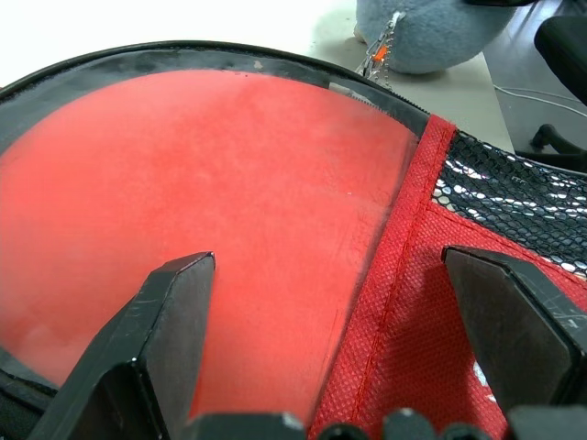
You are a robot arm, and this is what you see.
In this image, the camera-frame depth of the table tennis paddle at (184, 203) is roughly 121 mm.
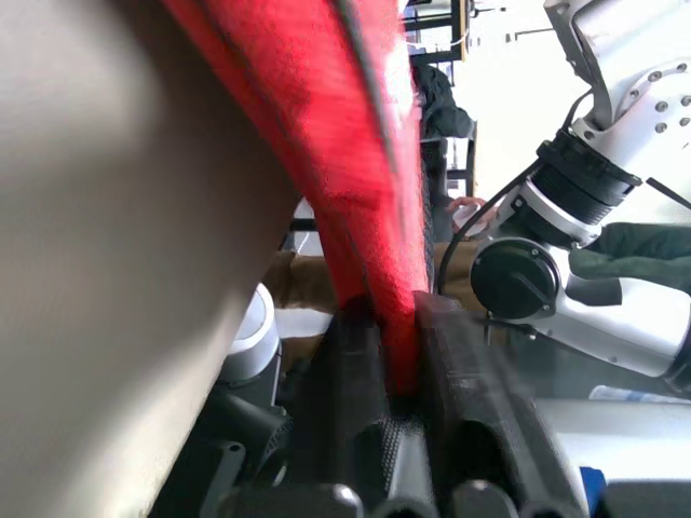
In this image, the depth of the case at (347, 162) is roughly 66 mm.
